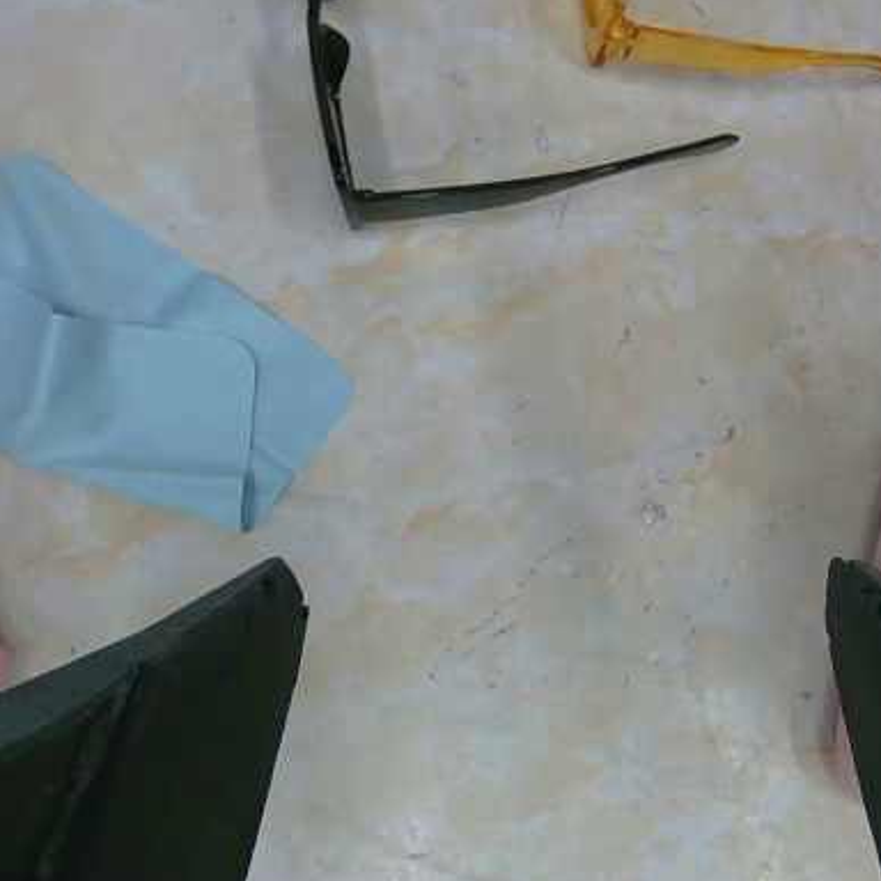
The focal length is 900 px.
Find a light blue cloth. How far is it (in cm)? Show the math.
Location: (56, 331)
Opposite edges: (26, 462), (168, 248)
Size in pixels = √((168 − 26)² + (462 − 248)²) = 257 px
Physical size ≈ 8.3 cm
Depth = focal length × physical size / size in pixels = 900 × 8.3 / 257 = 29.1 cm
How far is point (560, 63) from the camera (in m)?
0.343
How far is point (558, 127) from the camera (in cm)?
33.9
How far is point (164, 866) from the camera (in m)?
0.099
